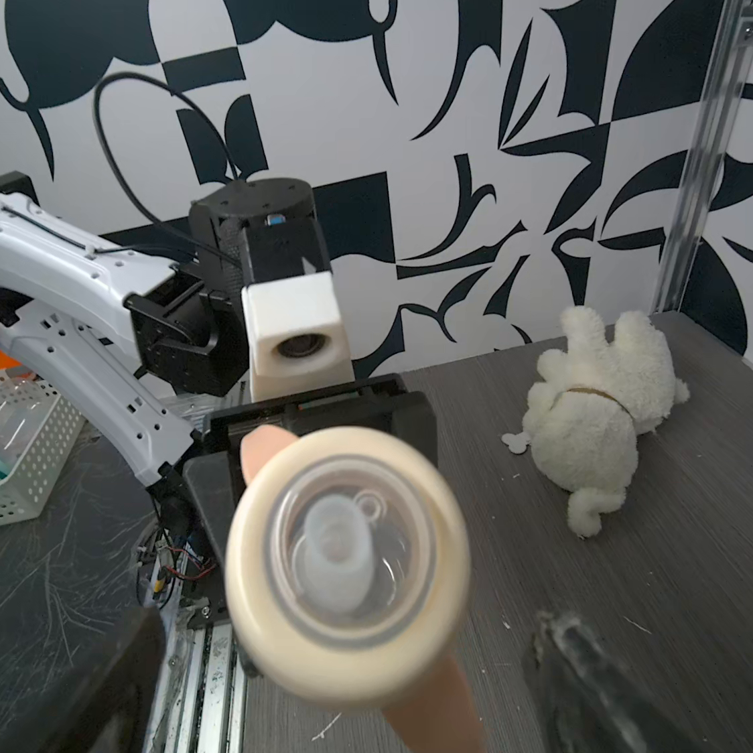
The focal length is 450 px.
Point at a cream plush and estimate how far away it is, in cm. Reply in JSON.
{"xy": [606, 392], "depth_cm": 52.1}
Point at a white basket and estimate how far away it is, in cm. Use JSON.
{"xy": [8, 501], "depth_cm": 61.5}
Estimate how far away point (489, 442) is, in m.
0.612
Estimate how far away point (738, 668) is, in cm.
37.7
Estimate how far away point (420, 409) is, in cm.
21.0
